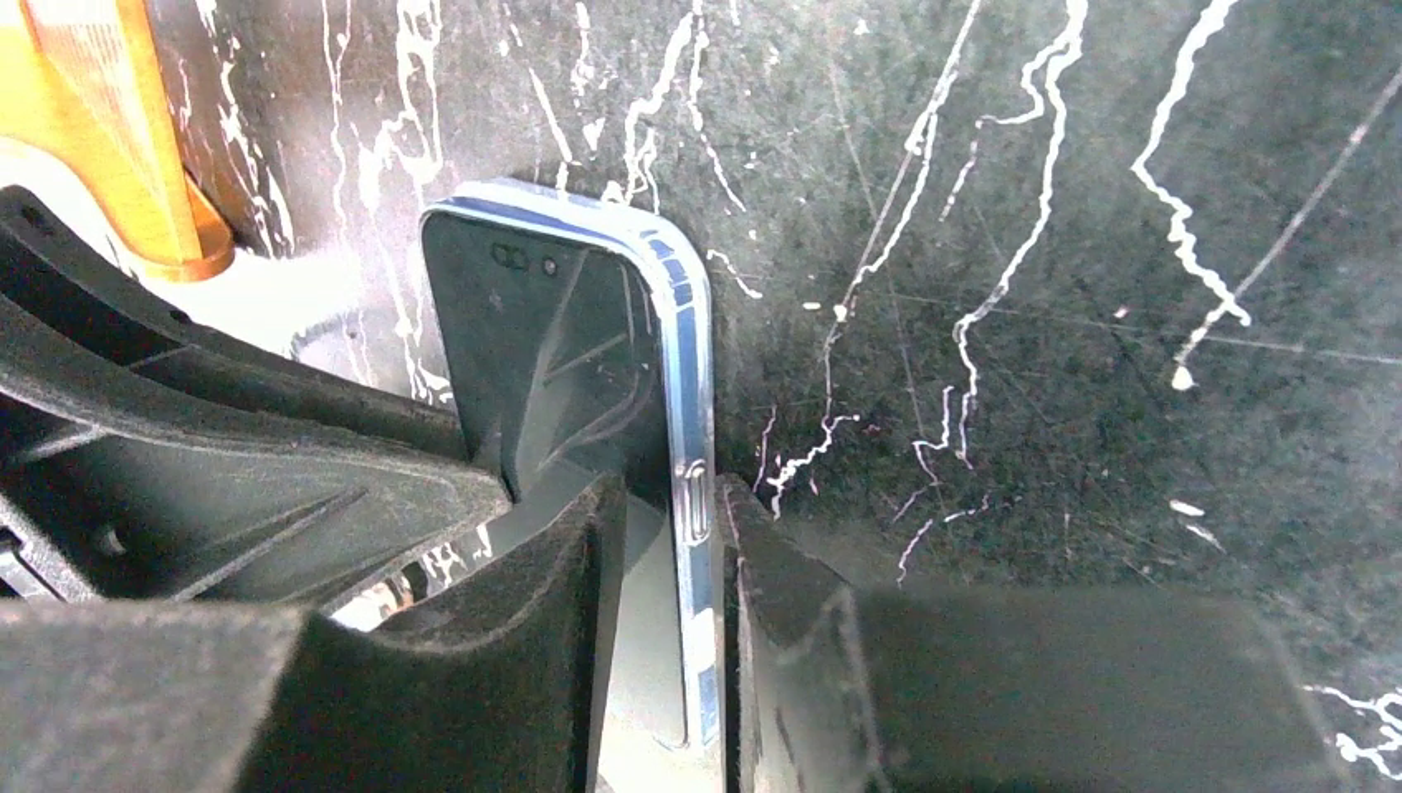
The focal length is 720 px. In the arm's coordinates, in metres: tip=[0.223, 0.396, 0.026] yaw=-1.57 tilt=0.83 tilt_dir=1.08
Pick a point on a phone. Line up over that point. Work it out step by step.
Phone: pixel (567, 276)
Going straight down, the gripper lands at: (664, 488)
Gap right in the picture ≈ -0.022 m
Gap up in the picture ≈ 0.042 m
Picture right, in the arm's axes = (cos(yaw), sin(yaw)) = (cos(-1.57), sin(-1.57)) = (0.001, -1.000)
Picture up, in the arm's axes = (-sin(yaw), cos(yaw)) = (1.000, 0.001)
Move = gap right · picture right + gap up · picture up = -0.022 · (0.001, -1.000) + 0.042 · (1.000, 0.001) = (0.042, 0.022) m
Target = tip + move = (0.223, 0.396) + (0.042, 0.022) = (0.265, 0.418) m
Distance to move = √(0.042² + 0.022²) = 0.047 m
Lined up before the move (within 0.02 m)? 0.047 ≥ 0.02, so no
